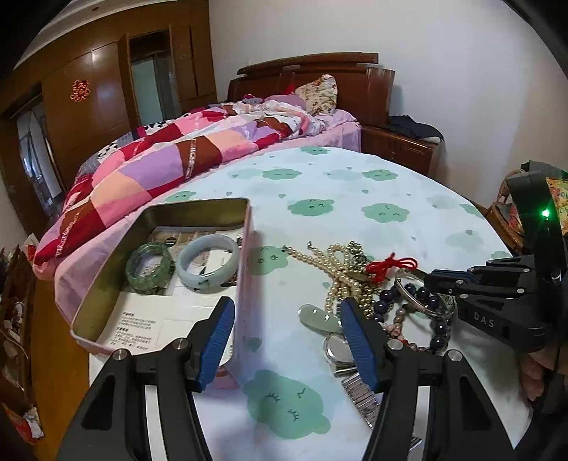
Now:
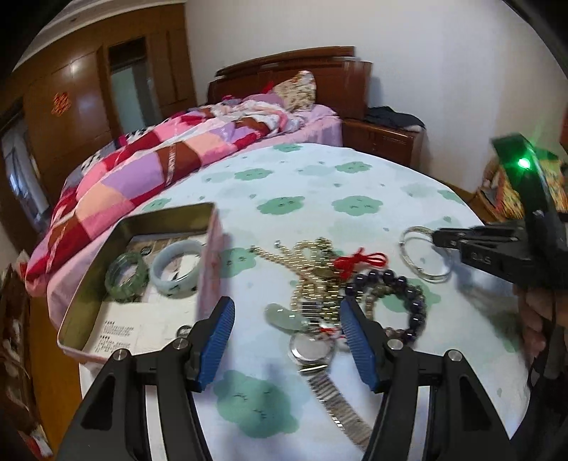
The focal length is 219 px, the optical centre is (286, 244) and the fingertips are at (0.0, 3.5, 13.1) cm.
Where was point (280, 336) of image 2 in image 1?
[313, 337]
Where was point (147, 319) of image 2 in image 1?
[171, 313]
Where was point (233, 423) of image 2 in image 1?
[263, 423]
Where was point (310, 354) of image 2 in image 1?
[344, 355]
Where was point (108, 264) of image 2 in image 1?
[130, 252]
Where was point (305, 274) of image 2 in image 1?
[340, 276]
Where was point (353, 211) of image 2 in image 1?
[381, 218]
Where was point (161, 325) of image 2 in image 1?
[186, 319]
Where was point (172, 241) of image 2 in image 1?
[199, 235]
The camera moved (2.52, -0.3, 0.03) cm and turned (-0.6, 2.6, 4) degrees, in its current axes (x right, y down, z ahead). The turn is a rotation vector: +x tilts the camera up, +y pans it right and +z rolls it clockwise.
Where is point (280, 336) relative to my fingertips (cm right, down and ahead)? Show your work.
Match in image 1: (313, 337)
Lens distortion: too large to triangulate
Depth by eye ≈ 16.8 cm
Right of the camera ≈ -0.5 cm
Down from the camera ≈ 7.6 cm
From the fingertips = (right, down, depth) - fingertips = (-0.5, 7.6, 16.8) - (0.0, 3.5, 13.1) = (-0.5, 4.1, 3.7) cm
Between the fingers? no
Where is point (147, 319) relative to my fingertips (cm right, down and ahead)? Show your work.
Match in image 1: (171, 313)
Lens distortion: too large to triangulate
Depth by eye ≈ 17.6 cm
Right of the camera ≈ -13.8 cm
Down from the camera ≈ 7.4 cm
From the fingertips = (right, down, depth) - fingertips = (-13.8, 7.4, 17.6) - (0.0, 3.5, 13.1) = (-13.8, 3.9, 4.5) cm
Between the fingers? no
